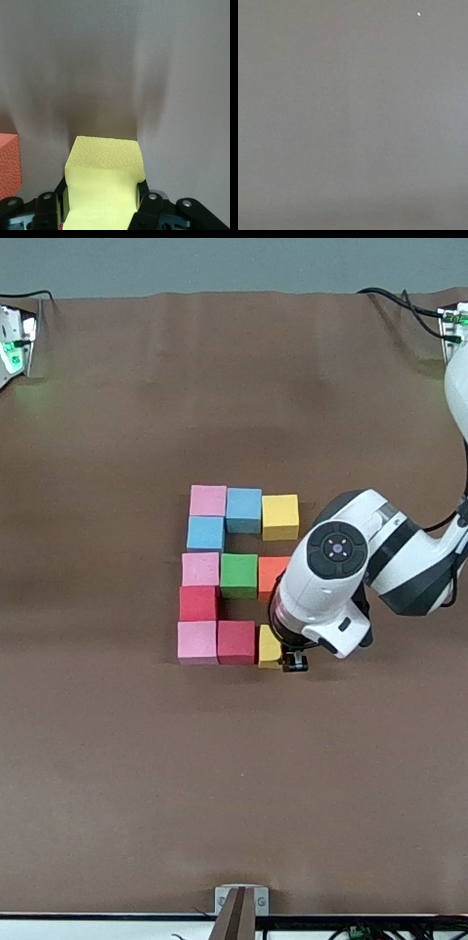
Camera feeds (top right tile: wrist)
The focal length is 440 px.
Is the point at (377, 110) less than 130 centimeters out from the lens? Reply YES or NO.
YES
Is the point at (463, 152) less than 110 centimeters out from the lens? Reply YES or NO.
YES
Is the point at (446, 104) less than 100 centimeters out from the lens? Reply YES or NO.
YES
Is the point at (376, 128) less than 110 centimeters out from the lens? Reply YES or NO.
YES
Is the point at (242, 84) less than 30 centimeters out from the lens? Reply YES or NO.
NO
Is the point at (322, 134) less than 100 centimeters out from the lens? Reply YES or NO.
YES
